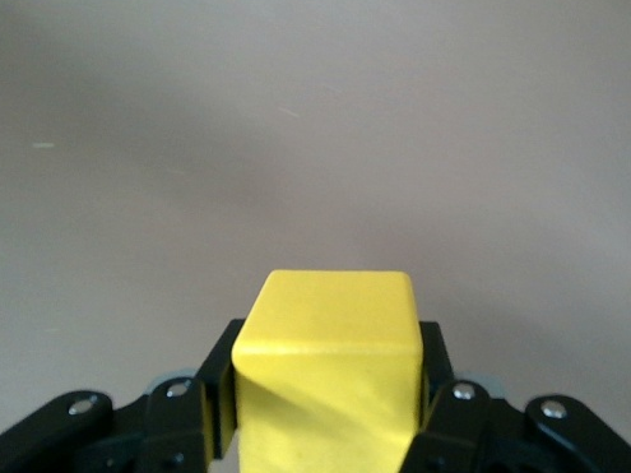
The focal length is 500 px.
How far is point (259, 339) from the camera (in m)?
0.131
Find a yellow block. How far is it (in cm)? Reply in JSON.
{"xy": [329, 352], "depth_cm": 12.6}
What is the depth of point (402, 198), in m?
0.345
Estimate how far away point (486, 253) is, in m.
0.344
